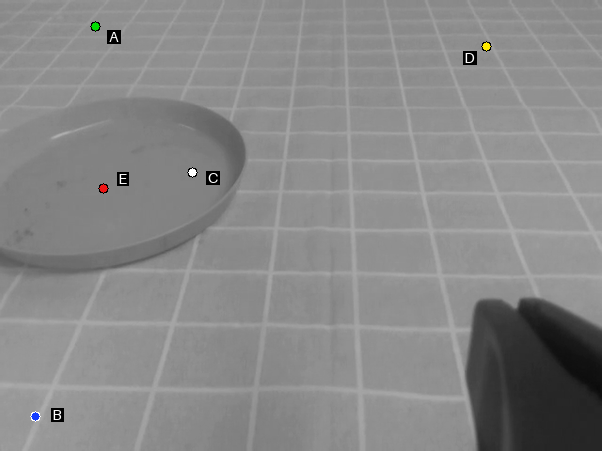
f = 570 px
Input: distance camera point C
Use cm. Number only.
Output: 42.4
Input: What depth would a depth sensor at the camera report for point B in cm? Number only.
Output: 27.1
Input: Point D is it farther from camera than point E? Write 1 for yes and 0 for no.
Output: 1
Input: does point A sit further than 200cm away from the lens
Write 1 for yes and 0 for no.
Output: 0
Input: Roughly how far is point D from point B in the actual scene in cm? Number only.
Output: 53.6
